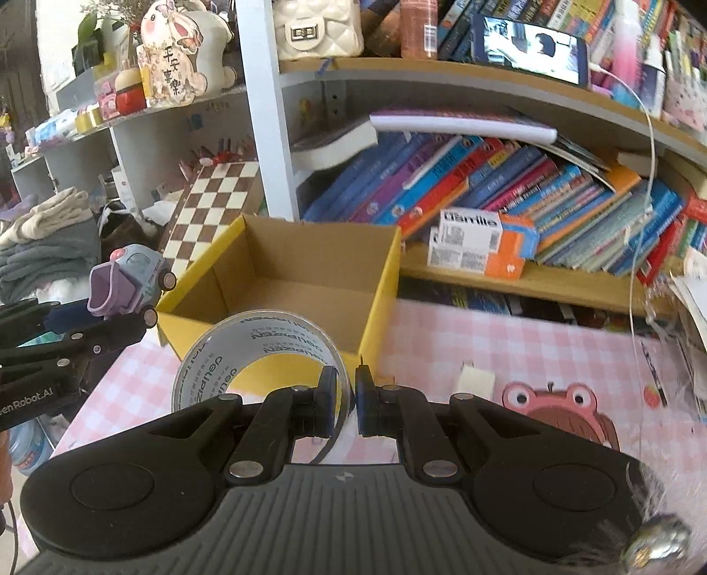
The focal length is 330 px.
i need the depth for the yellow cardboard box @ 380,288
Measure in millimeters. 322 mm.
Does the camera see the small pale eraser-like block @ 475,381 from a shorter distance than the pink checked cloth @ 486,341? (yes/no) Yes.
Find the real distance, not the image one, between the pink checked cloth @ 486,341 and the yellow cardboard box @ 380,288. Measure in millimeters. 192 mm.
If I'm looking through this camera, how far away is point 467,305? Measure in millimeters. 490 mm.
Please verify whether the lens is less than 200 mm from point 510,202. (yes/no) No.
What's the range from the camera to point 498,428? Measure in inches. 2.8 in.
